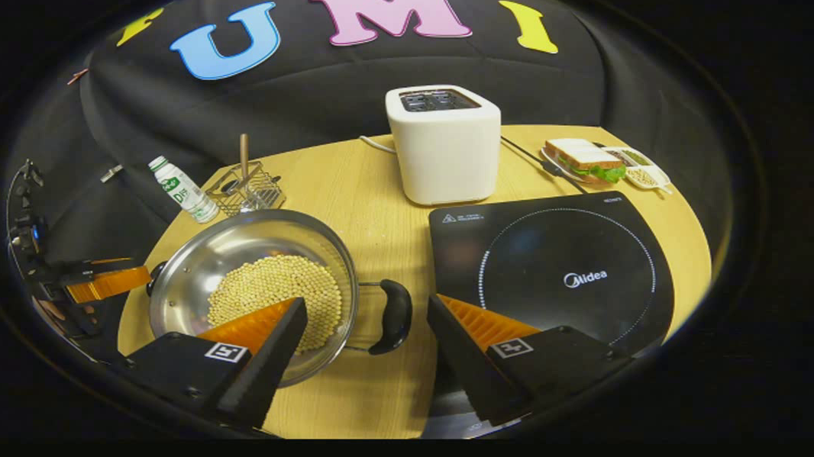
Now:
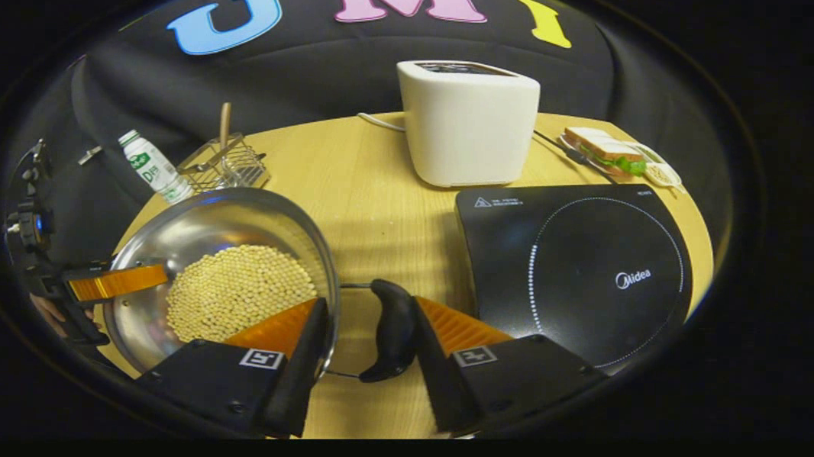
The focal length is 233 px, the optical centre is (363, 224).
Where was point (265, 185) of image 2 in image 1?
[282, 205]
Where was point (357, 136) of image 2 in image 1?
[358, 158]
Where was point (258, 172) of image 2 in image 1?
[276, 195]
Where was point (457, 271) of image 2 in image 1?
[429, 275]
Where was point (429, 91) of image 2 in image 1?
[406, 125]
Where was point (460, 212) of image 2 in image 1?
[432, 227]
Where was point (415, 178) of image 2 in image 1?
[404, 197]
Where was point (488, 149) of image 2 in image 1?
[460, 172]
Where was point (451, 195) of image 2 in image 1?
[427, 213]
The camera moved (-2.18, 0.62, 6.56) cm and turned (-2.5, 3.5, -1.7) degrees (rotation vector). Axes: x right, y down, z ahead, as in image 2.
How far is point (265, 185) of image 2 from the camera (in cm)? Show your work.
In image 1: (282, 205)
Lens distortion: too large to triangulate
Depth by eye ≈ 34.2 cm
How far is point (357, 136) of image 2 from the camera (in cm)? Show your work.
In image 1: (358, 158)
Lens distortion: too large to triangulate
Depth by eye ≈ 38.3 cm
